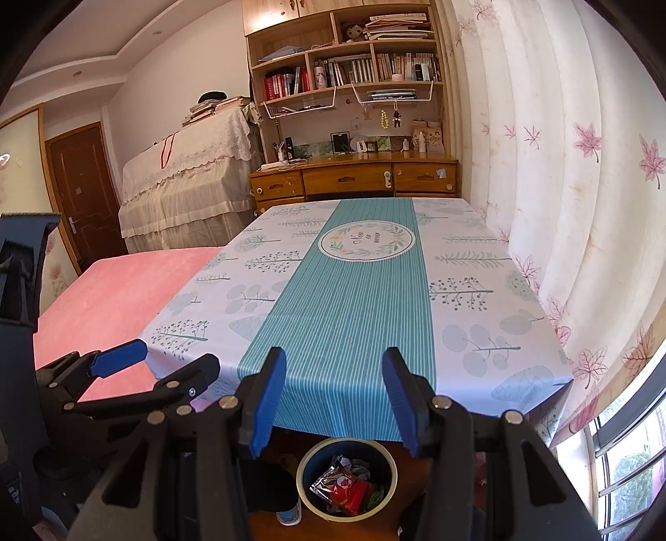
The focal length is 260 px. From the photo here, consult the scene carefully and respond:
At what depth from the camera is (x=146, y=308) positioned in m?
0.68

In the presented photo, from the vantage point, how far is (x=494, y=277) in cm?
36.8

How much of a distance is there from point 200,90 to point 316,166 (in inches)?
58.23

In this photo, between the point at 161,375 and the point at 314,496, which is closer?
the point at 161,375

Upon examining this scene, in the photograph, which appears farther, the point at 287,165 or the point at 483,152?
the point at 287,165

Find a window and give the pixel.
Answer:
(624, 458)

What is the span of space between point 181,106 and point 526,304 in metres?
2.64

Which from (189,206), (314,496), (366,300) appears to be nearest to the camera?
(366,300)

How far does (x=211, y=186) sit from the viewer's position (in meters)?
1.36

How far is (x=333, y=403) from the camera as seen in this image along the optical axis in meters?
0.27

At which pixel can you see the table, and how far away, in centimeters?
(346, 300), 37.3 centimeters

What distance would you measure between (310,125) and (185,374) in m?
1.87

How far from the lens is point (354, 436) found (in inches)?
12.60

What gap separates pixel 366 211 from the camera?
690 mm

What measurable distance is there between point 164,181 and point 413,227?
1.87 m

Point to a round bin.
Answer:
[346,515]

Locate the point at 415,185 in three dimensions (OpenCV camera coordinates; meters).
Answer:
(0.418, -0.522, 1.203)

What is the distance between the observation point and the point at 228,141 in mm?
1322

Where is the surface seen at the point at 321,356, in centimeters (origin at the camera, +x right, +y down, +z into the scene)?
(-1.5, 8.2, 29.2)

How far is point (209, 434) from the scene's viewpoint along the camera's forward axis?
0.06 meters
